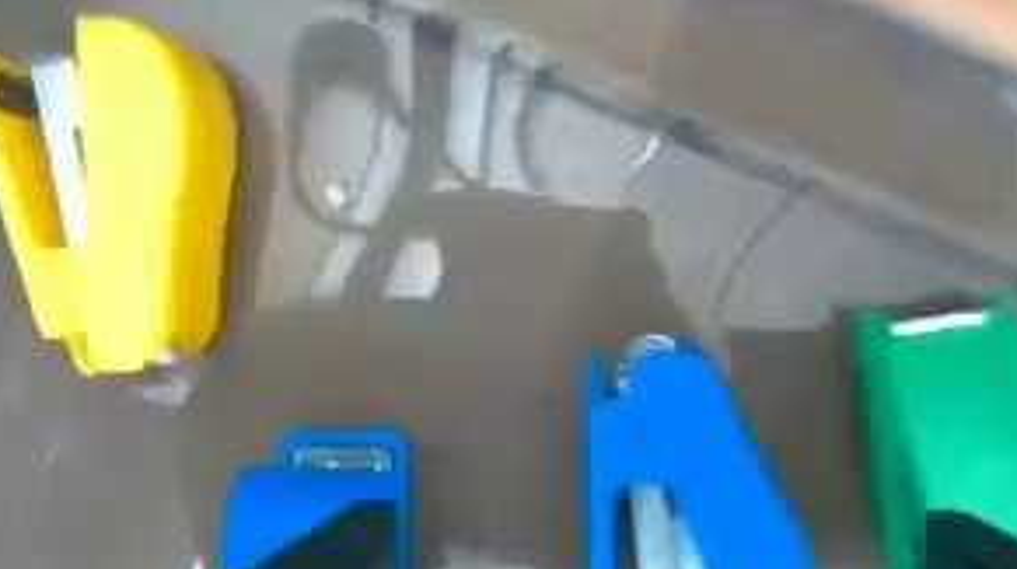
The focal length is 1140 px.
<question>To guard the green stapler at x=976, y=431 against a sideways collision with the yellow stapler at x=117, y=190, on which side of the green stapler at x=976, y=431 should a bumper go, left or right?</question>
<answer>left</answer>
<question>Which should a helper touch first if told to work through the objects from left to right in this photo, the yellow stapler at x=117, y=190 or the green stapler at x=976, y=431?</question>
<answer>the yellow stapler</answer>
